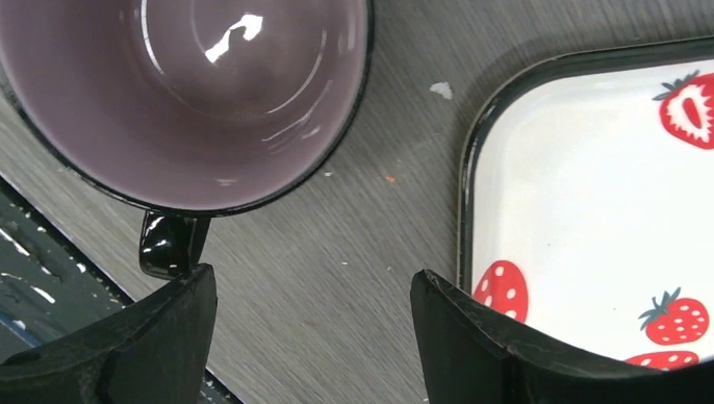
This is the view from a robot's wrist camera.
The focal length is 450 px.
So how far away from us is pixel (378,96) in this picture?
A: 20.3 cm
B: 43.0 cm
A: 20.3 cm
From where this photo was taken, how far away is pixel (240,71)?
A: 6.3 cm
B: 10.9 cm
C: 19.0 cm
D: 32.8 cm
C: 19.0 cm
Find the distance between pixel (327,356) and the camera.
A: 5.5 cm
B: 25.8 cm
C: 11.9 cm
B: 25.8 cm
